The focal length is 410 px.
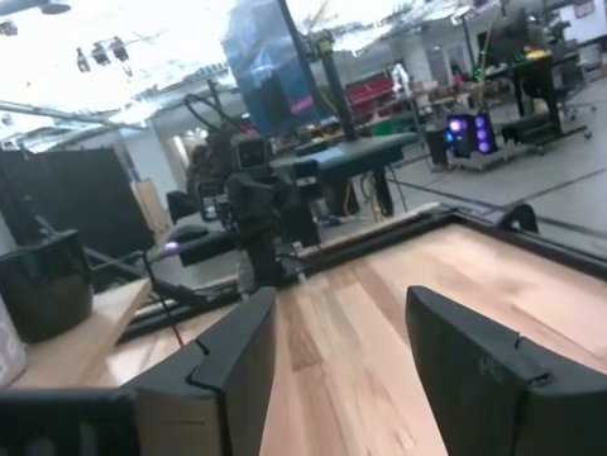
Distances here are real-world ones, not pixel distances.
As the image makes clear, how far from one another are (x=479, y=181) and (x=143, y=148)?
3.618m

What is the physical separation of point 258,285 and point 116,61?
4472mm

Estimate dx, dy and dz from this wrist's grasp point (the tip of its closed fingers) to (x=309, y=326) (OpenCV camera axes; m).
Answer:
(-0.002, 0.119, 0.469)

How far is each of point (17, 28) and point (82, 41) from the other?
0.630 metres

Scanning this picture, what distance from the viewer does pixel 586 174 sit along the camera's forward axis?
126.82 inches

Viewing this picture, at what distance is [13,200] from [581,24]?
6.152m

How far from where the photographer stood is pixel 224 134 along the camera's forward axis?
636 millimetres

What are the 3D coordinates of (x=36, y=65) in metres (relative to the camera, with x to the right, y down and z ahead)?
(-2.735, -1.661, 4.148)

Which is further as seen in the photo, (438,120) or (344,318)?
(438,120)

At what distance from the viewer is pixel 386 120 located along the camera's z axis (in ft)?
17.149

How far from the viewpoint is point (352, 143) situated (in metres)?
1.397

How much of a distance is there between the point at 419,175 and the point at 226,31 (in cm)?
406.7

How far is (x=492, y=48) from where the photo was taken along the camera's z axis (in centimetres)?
429.5

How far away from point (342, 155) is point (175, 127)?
12.903ft

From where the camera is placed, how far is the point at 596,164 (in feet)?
10.999

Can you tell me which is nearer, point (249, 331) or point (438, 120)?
point (249, 331)

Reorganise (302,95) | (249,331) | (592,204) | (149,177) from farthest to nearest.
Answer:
1. (149,177)
2. (592,204)
3. (302,95)
4. (249,331)

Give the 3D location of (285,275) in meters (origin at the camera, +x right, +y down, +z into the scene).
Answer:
(-0.034, 0.088, 0.759)

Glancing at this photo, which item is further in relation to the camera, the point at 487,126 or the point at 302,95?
the point at 487,126

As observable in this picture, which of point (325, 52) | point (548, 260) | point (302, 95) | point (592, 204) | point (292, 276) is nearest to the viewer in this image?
point (548, 260)

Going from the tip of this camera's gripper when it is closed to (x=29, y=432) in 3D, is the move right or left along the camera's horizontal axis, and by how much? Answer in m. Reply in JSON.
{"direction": "left", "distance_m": 0.035}

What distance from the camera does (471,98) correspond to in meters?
4.703

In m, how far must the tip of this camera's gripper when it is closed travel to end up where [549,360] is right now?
0.053

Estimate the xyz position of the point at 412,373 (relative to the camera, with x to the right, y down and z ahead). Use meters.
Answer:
(0.109, 0.145, 0.409)

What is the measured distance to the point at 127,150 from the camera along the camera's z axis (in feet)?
15.110

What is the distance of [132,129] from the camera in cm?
457.8

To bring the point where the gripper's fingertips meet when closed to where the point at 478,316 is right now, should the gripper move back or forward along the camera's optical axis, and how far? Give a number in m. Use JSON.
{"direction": "back", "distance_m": 0.024}
